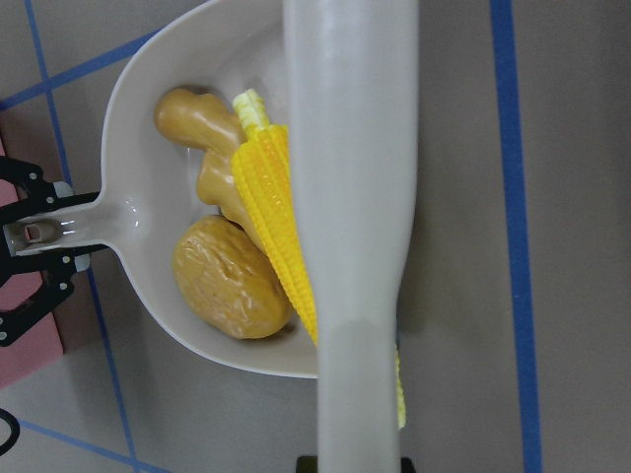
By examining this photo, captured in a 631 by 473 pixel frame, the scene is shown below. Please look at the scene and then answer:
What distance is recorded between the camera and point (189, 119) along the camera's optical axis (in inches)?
11.11

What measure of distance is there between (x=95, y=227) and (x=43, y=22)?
22.3cm

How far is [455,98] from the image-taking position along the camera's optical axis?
23.8 centimetres

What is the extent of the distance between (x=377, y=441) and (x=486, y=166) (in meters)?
0.17

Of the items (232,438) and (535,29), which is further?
(232,438)

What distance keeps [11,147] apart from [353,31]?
1.625ft

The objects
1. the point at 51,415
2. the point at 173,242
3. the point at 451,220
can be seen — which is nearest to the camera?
the point at 451,220

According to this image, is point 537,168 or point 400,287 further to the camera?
point 400,287

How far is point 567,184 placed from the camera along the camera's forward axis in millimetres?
220

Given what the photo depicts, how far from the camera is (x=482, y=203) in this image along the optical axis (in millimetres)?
242

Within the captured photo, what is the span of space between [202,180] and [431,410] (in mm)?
203

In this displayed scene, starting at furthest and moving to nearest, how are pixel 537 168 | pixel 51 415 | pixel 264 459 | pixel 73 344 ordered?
1. pixel 51 415
2. pixel 73 344
3. pixel 264 459
4. pixel 537 168

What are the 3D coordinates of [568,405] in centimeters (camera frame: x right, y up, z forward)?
(13.4, -9.1, 24.2)

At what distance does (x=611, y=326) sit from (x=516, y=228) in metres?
0.07

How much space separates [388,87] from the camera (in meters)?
0.11

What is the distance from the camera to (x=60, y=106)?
41.7 cm

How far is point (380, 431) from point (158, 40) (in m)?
0.25

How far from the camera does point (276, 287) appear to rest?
11.20 inches

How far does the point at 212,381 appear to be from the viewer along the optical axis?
0.39 meters

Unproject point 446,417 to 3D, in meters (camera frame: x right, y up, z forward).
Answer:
(0.080, -0.112, 0.280)

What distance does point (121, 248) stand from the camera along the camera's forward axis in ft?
1.00

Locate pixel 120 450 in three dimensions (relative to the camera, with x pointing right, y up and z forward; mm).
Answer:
(-213, -235, 495)

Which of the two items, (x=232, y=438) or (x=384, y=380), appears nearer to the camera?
(x=384, y=380)
